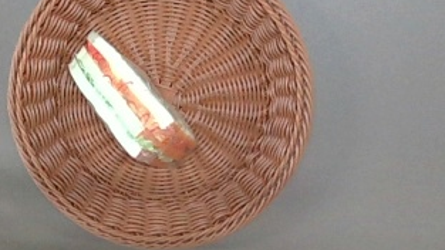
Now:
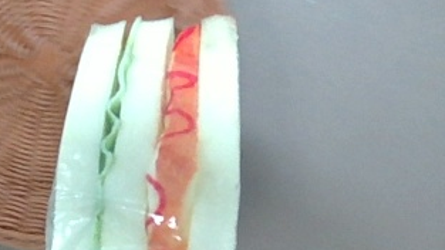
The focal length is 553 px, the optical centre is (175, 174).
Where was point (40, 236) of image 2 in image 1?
[208, 229]
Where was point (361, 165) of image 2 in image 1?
[421, 76]
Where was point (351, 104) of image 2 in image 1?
[395, 35]
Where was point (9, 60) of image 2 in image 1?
hidden
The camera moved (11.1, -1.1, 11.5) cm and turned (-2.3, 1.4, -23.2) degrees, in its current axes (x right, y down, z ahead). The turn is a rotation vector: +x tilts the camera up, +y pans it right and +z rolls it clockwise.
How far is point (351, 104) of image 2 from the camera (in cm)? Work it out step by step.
Match in image 1: (395, 35)
Lens distortion: small
Without the rotation = (395, 35) rotated by (2.3, -1.4, 23.2) degrees = (423, 109)
Shift in x = 423 − 351 = 72 px
Pixels from centre = 423 − 175 = 248 px
Depth = (focal length × move right − pixels from centre × move ahead) / shift = (553 × 11.1 − 248 × 11.5) / 72 = (6138.3 − 2852) / 72 = 3286.3 / 72 = 45.6 cm
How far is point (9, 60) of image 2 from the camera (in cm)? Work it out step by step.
Match in image 1: hidden, so can't triangulate
Depth ≈ 46.1 cm
